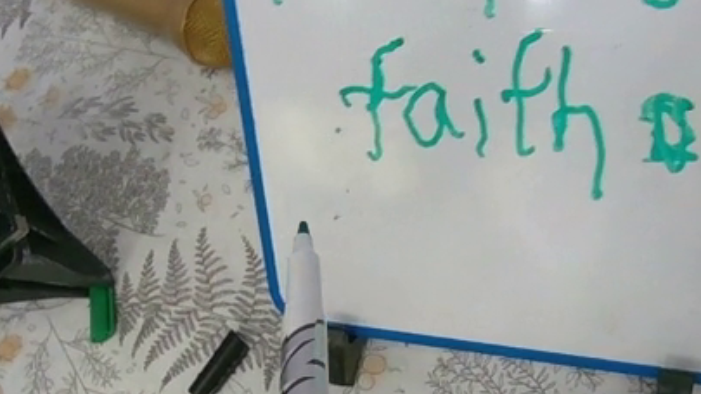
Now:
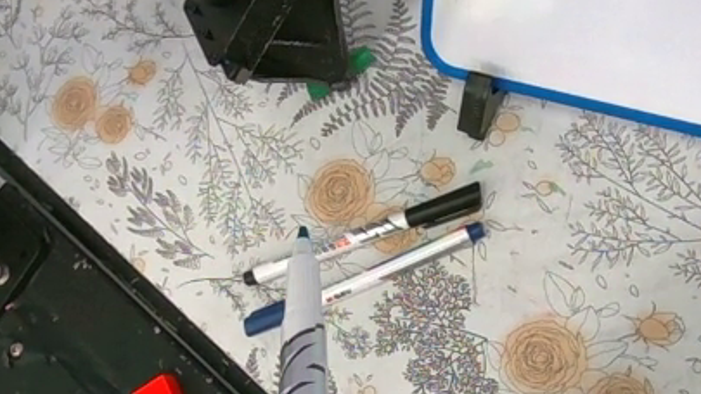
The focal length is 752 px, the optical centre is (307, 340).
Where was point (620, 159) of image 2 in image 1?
[492, 391]
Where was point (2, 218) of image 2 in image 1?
out of view
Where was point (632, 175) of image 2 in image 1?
out of view
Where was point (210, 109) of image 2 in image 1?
[78, 380]
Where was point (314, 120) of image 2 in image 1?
[182, 381]
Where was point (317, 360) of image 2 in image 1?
moved
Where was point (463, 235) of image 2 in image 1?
out of view
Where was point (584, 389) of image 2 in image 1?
out of view
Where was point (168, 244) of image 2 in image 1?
out of view
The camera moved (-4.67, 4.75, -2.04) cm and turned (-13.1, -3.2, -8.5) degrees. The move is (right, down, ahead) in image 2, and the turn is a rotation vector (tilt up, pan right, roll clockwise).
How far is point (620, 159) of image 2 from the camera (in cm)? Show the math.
In image 1: (492, 391)
Lens distortion: small
Without the rotation = (492, 391) rotated by (13.1, 3.2, 8.5) degrees = (542, 249)
Disparity in y = 249 − 159 = 90 px
Pixels from centre = 249 − 340 = -91 px
Depth = (focal length × move down − pixels from centre × move ahead) ÷ disparity = (752 × 4.75 − (-91) × (-2.04)) ÷ 90 = (3572 − 185.64) ÷ 90 = 3386.36 ÷ 90 = 37.6 cm
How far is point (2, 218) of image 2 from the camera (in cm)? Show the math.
In image 1: out of view, so can't triangulate
Estimated depth ≈ 51.4 cm
